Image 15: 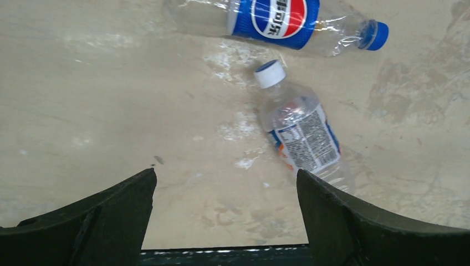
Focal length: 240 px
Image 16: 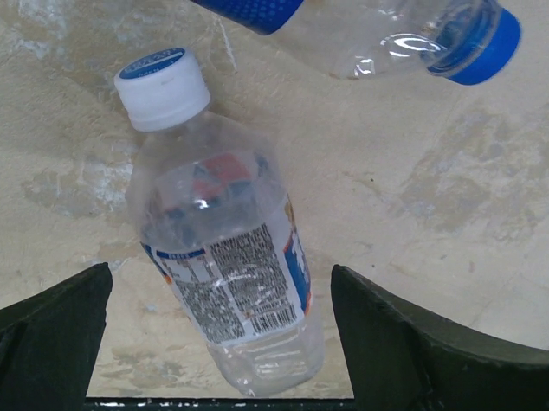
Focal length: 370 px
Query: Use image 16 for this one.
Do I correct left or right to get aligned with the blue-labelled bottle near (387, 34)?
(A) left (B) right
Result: B
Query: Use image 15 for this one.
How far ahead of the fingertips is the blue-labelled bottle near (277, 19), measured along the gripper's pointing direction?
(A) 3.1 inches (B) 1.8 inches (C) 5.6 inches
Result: C
